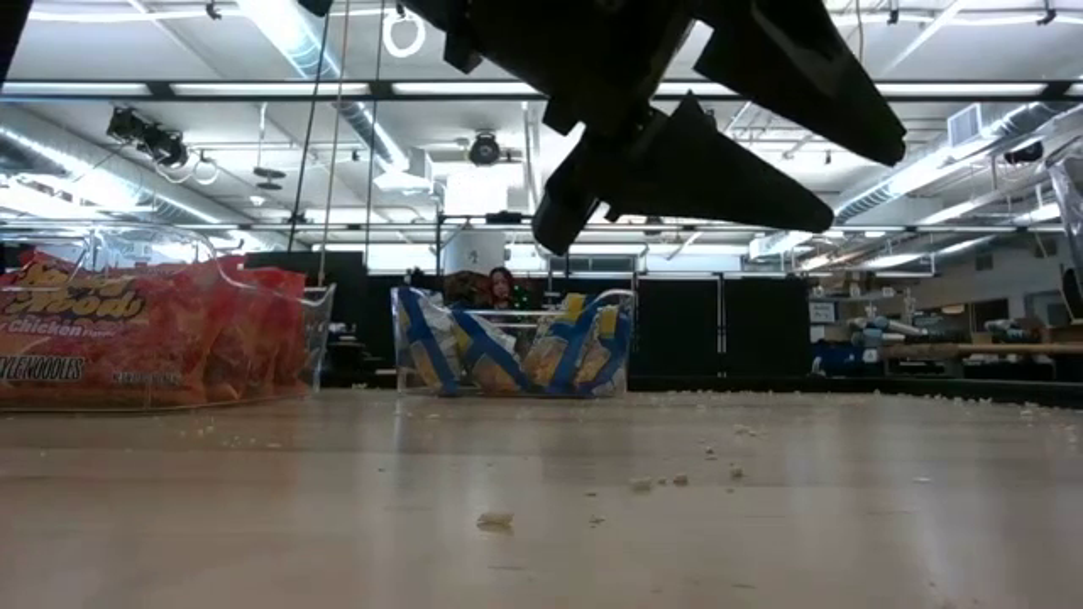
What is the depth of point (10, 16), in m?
0.348
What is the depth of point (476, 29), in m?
0.179
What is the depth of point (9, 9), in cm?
34.5
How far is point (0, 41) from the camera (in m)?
0.350
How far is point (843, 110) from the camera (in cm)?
15.3
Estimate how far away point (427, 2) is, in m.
0.182
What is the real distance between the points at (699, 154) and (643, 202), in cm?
2.7
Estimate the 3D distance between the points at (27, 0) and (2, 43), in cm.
3.1
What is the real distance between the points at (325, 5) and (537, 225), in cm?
11.7
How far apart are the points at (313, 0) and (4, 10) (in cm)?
29.6
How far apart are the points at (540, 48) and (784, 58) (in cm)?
7.1
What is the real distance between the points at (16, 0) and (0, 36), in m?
0.024
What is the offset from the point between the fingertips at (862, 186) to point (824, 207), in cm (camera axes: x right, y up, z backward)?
-0.5, -0.4, -1.5
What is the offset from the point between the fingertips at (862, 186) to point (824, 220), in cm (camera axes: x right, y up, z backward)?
-0.6, -0.9, -1.2
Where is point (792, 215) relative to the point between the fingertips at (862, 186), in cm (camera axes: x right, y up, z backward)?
-1.8, -0.8, -1.2
